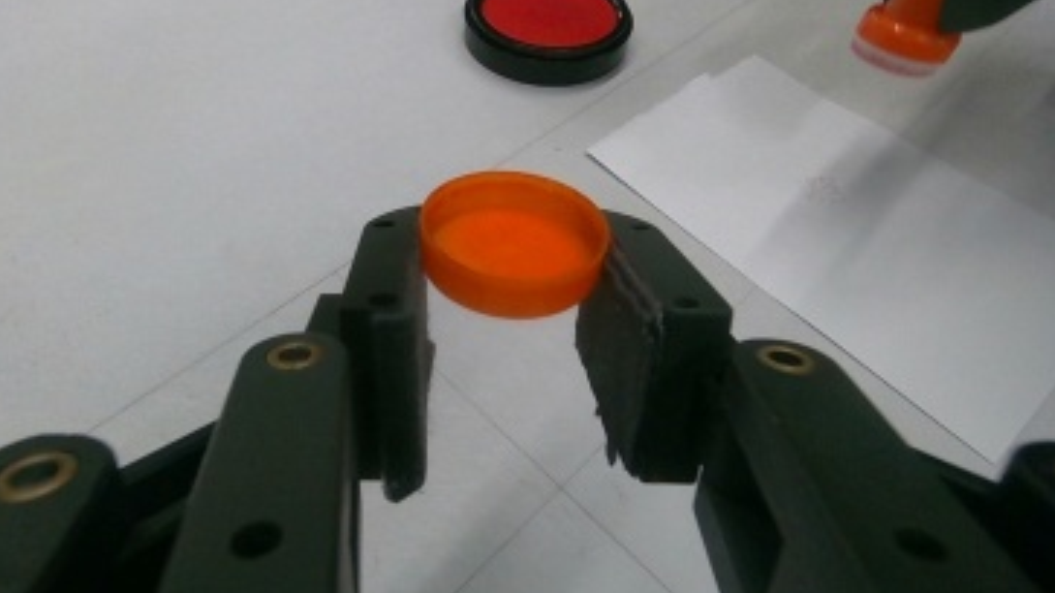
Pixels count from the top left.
To grasp the shallow orange cap at (489, 204), what opening width is needed?

Approximately 3.1 cm.

distance camera the shallow orange cap at (489, 204)

Approximately 11.3 cm.

